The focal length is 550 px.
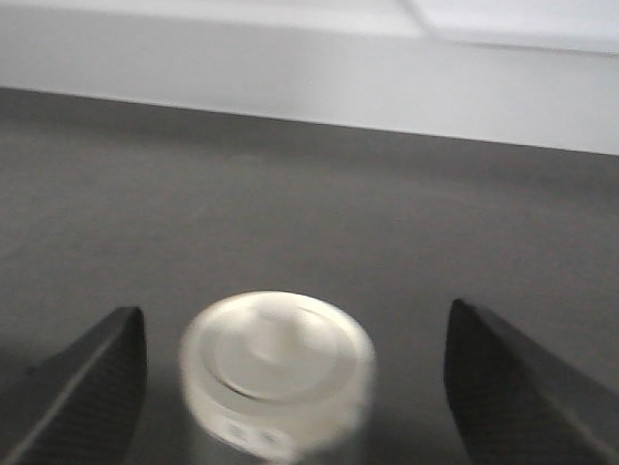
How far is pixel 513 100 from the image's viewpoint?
706mm

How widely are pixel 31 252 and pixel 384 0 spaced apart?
499 millimetres

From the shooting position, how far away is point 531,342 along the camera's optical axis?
10.1cm

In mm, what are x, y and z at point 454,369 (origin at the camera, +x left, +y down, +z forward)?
(-30, 28, 115)

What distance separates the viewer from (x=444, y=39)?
2.210 feet

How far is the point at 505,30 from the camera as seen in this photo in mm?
652

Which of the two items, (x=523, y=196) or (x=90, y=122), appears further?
(x=90, y=122)

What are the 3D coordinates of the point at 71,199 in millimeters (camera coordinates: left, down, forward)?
(233, -32, 528)

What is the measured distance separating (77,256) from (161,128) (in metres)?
0.32

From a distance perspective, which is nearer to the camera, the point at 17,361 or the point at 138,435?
the point at 138,435

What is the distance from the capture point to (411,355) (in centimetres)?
36.3

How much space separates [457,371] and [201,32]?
2.362ft

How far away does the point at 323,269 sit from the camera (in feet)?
1.46

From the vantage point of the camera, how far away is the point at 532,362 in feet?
0.30

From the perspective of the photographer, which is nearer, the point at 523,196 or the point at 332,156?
the point at 523,196

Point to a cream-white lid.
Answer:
[279,353]

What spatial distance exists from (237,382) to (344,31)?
58.9 cm

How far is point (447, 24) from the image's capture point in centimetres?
66.2
